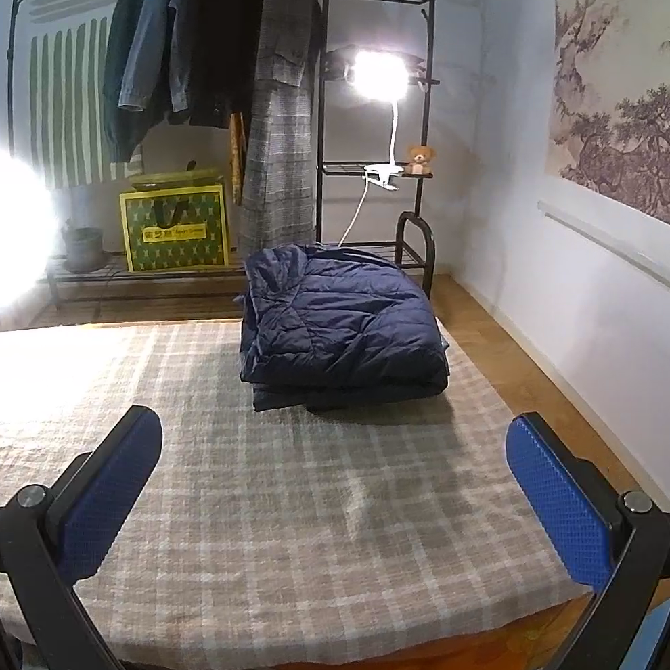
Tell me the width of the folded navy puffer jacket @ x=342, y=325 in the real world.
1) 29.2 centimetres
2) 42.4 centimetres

1

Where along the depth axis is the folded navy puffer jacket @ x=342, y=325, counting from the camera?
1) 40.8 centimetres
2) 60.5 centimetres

2

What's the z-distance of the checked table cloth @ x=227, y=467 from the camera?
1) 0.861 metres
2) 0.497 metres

2

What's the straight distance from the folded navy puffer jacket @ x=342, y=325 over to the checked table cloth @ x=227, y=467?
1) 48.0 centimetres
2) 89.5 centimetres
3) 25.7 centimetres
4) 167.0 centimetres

3

